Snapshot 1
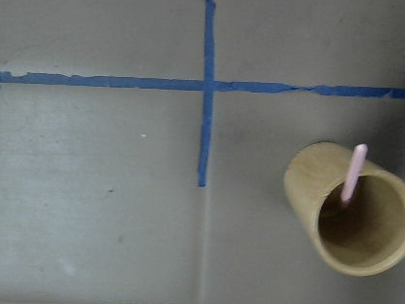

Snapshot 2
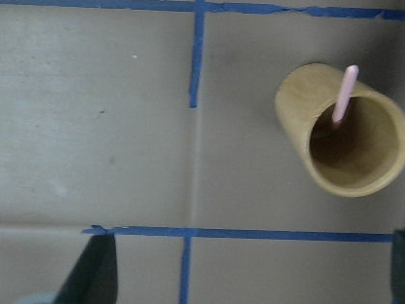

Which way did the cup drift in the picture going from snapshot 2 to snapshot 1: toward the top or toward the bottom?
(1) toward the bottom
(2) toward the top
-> 1
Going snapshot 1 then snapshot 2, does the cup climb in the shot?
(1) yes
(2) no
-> 1
